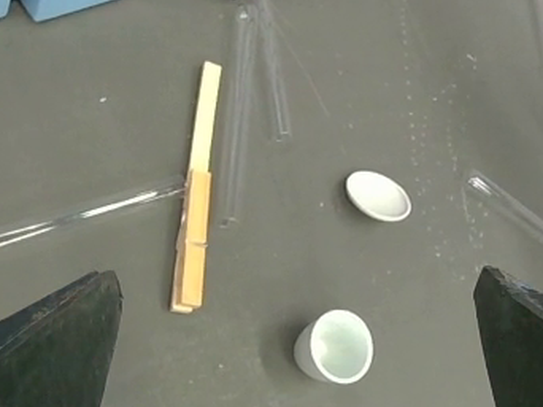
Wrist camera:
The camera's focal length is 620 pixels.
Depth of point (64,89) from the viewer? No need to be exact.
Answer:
39 cm
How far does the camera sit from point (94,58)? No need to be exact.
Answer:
41 cm
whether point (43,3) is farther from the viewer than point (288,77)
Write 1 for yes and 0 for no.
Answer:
0
